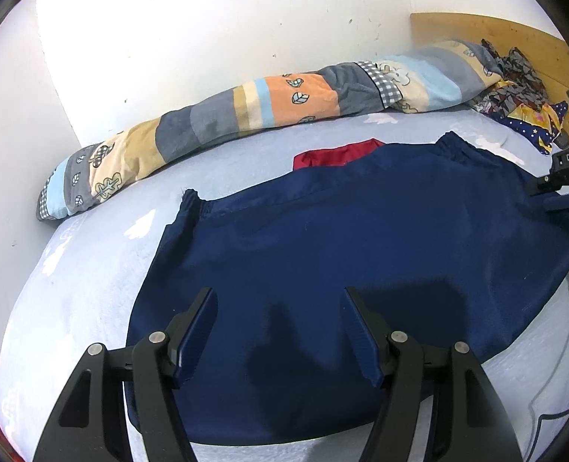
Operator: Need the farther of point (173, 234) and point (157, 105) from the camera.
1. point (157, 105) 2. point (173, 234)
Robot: 1. point (157, 105)
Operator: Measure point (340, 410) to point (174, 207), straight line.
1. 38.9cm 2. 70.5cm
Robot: 1. 38.9cm
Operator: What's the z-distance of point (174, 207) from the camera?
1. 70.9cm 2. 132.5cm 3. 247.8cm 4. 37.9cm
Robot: 4. 37.9cm
